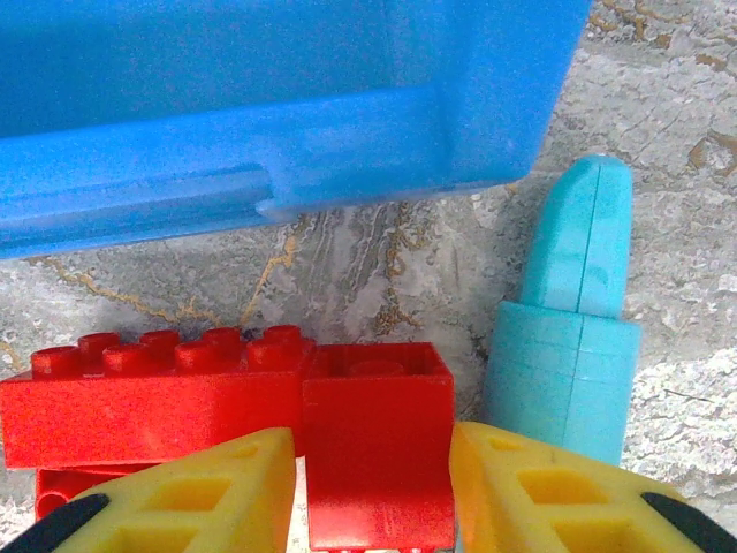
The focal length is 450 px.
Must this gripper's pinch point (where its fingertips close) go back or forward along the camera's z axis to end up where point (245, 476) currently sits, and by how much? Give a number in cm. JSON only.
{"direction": "back", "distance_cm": 2.4}

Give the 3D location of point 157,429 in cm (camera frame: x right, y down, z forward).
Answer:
(-4.5, 3.2, 9.4)

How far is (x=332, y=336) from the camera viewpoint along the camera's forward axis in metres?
0.124

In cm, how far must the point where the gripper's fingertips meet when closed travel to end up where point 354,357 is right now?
2.5

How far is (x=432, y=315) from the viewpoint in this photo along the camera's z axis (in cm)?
12.4

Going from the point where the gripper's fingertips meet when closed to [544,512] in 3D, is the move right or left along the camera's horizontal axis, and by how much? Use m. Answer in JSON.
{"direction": "right", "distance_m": 0.022}

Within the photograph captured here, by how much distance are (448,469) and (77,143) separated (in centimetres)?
8.8

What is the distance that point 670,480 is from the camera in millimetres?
128

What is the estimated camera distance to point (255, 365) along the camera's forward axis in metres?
0.097

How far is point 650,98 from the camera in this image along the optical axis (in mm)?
120

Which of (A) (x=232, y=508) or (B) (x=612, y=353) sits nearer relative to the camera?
(A) (x=232, y=508)

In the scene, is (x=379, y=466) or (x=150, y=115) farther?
(x=150, y=115)

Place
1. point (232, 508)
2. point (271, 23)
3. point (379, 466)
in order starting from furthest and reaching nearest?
point (271, 23), point (379, 466), point (232, 508)

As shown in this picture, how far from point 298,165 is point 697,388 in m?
0.128

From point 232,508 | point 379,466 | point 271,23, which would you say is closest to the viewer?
point 232,508

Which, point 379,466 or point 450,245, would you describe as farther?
point 450,245

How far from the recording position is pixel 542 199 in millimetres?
122

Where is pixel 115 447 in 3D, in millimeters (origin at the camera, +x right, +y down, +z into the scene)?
(-54, 36, 94)

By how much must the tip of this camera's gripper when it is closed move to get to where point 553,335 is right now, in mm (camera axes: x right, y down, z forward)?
(38, -23, 3)

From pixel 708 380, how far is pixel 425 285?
3.34 inches

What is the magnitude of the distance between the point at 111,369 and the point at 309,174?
6.6 cm

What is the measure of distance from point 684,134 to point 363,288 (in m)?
0.097

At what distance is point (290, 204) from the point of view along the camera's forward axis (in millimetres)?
68

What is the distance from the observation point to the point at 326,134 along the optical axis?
66 millimetres

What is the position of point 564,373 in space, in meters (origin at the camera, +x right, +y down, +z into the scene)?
(0.041, 0.021, 0.095)

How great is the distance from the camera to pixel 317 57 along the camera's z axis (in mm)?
117

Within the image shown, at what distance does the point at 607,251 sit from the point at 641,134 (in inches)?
1.78
